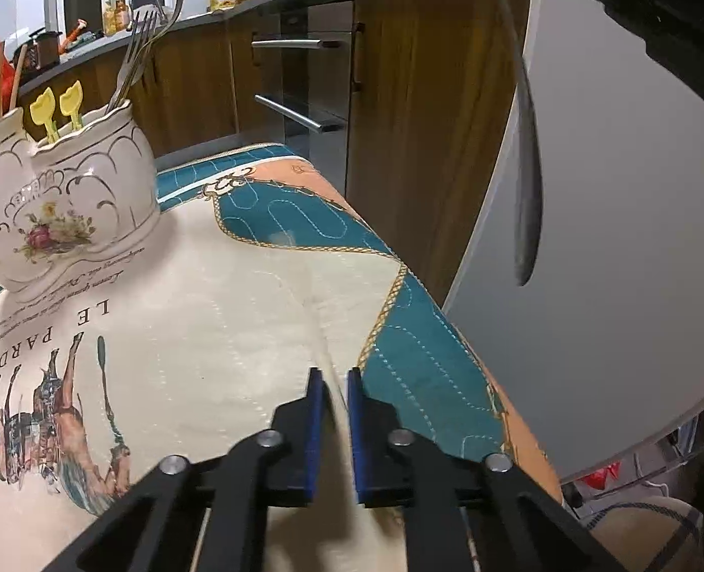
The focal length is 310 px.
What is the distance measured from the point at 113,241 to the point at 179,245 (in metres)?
0.050

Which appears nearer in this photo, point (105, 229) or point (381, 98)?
point (105, 229)

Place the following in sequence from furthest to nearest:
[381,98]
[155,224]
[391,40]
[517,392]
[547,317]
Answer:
[381,98] → [391,40] → [517,392] → [547,317] → [155,224]

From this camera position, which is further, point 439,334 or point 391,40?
point 391,40

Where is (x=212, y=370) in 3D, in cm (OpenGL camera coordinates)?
(-6.3, -3.7, -12.6)

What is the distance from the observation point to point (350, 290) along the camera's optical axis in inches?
6.44

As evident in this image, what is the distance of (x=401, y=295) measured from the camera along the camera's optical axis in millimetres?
162

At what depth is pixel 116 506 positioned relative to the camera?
0.135 ft

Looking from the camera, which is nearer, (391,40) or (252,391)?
(252,391)

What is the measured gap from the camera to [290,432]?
81 millimetres

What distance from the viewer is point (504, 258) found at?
0.978 feet

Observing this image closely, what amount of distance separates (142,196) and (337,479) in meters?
0.204

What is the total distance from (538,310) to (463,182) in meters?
0.232

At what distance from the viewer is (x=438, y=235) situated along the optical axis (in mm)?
526

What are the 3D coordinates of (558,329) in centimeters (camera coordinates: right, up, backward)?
(21.1, -4.1, -26.5)

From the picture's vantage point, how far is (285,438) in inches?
3.00

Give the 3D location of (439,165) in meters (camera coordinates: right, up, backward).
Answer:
(0.140, 0.192, -0.458)

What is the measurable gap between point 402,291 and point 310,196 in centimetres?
10.9

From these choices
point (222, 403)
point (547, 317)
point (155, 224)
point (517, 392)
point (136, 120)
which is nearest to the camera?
point (222, 403)

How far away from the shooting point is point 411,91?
17.06 inches

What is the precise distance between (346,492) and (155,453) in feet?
0.261

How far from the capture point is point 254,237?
0.191 meters

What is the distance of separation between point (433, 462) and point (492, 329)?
32.3 cm
